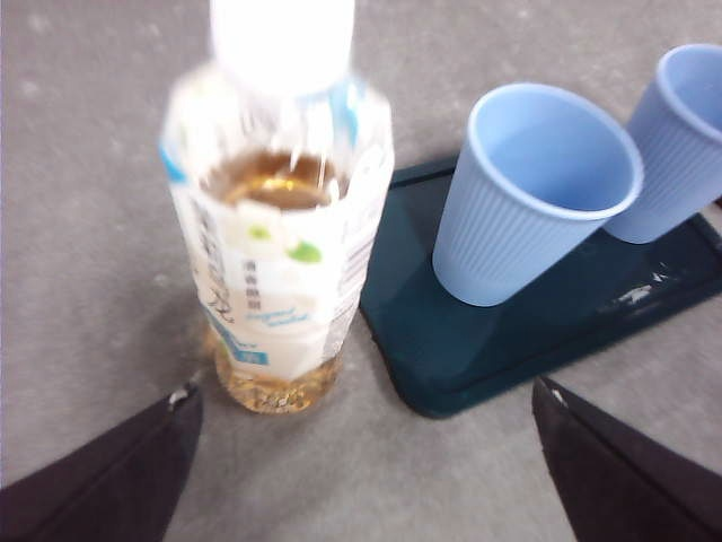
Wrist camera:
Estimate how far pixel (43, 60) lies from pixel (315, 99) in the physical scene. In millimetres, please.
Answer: 354
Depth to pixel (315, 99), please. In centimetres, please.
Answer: 11.8
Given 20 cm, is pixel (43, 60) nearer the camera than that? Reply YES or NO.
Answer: NO
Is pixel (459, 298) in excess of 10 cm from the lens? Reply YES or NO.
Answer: YES
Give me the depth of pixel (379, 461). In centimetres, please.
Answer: 26.3
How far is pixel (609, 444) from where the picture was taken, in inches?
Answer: 3.5
